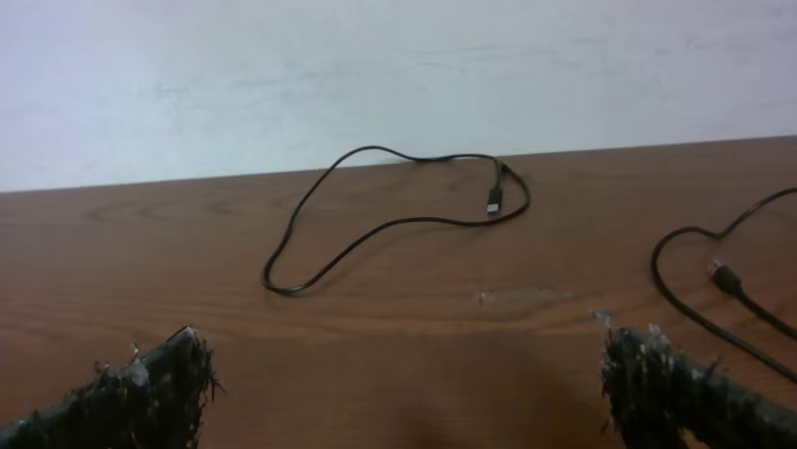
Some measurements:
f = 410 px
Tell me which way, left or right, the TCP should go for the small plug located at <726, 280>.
Right
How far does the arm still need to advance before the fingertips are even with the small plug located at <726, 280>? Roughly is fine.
0.21 m
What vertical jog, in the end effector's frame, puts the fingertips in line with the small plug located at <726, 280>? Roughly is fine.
Down: 0.11 m
